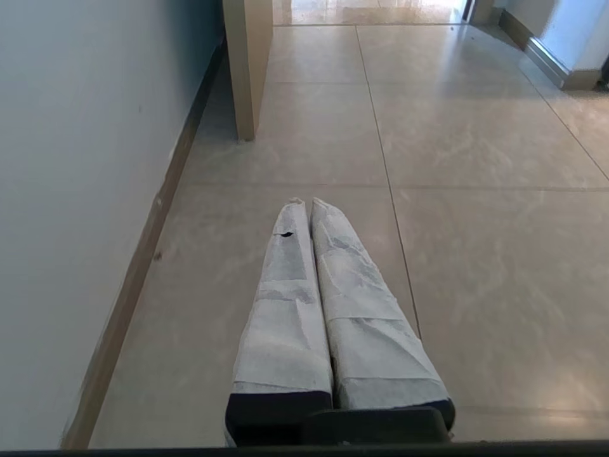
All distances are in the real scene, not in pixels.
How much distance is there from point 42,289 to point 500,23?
2244 mm

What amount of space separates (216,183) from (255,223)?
0.664 ft

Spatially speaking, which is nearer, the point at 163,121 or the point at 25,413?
the point at 25,413

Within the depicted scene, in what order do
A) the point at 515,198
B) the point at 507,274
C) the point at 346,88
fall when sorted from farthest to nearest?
the point at 346,88 → the point at 515,198 → the point at 507,274

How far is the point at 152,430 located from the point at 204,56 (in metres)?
1.291

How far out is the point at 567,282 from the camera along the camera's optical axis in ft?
3.124

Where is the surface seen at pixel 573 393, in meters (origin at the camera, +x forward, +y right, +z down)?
(0.770, 0.479, 0.296)

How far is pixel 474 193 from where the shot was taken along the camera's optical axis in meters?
1.161

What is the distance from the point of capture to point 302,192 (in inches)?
44.86

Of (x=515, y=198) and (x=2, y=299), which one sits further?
(x=515, y=198)

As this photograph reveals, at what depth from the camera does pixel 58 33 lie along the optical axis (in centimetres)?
57.9

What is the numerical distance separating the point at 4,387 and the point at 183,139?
88.1cm

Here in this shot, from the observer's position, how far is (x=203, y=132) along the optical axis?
135.8 cm

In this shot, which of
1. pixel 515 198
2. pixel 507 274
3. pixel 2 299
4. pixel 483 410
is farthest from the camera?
pixel 515 198

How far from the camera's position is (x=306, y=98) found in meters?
1.529

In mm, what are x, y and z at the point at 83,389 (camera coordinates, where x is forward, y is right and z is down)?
(666, -374, 272)

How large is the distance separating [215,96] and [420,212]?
886 millimetres

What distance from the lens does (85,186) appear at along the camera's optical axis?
66.8cm

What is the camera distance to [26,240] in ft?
1.693

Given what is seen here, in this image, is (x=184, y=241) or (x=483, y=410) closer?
(x=483, y=410)

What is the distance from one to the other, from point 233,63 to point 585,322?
1.037 metres

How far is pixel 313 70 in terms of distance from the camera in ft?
5.556

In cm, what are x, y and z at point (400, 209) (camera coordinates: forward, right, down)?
(111.2, 25.0, -5.1)
